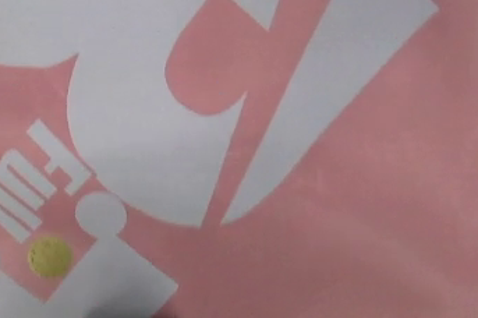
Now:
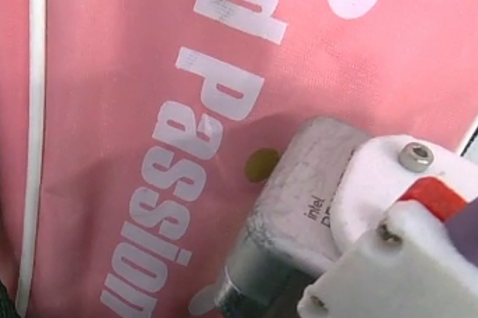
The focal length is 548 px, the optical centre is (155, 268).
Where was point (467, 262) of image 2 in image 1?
out of view
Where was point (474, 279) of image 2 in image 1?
out of view
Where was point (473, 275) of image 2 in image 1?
out of view
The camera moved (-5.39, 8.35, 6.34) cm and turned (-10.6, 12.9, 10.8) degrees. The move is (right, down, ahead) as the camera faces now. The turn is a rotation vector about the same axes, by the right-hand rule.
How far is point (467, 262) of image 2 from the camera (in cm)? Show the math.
Match in image 1: out of view, so can't triangulate
Estimated depth ≈ 7.4 cm
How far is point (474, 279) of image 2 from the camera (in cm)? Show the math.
Match in image 1: out of view, so can't triangulate
Estimated depth ≈ 7.2 cm
